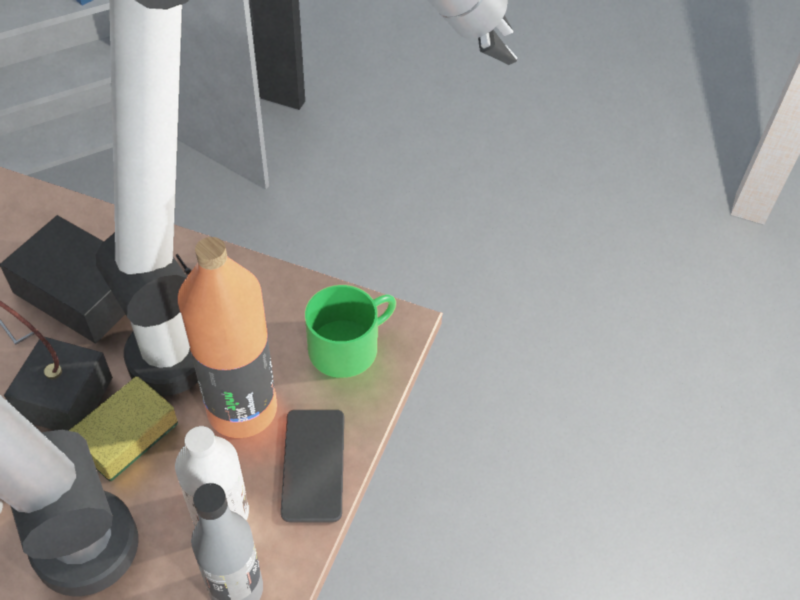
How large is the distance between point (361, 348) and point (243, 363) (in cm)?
18.9

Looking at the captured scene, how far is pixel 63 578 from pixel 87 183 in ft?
5.354

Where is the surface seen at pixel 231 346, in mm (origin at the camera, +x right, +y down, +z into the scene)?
(-180, 50, 1024)

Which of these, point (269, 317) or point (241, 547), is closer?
point (241, 547)

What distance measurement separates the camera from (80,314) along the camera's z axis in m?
1.211

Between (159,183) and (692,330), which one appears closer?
(159,183)

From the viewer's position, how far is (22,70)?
7.888ft

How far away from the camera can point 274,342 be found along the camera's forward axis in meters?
1.268

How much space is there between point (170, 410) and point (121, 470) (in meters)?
0.090

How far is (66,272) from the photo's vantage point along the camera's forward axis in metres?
1.247

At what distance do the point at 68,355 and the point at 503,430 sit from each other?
112.7 centimetres

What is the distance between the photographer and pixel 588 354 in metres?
2.207

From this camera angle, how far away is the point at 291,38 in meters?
2.477

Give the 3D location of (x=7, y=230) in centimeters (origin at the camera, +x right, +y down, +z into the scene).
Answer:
(-56.2, -9.9, 137.0)

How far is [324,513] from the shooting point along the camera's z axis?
3.660 ft

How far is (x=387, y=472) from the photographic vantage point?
201.2 cm

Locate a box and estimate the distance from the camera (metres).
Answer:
(64, 278), 1.241 metres
